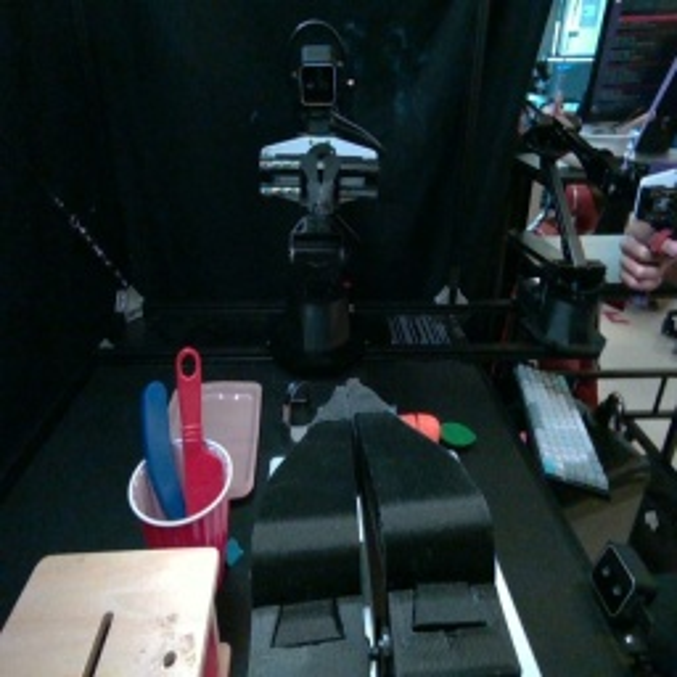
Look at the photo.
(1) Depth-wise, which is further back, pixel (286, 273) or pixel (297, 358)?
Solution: I think pixel (286, 273).
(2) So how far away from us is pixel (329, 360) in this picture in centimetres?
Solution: Roughly 74.7 cm.
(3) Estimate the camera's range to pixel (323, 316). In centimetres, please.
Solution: Roughly 73.9 cm.
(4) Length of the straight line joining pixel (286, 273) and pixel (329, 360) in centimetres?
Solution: I get 34.5 cm.
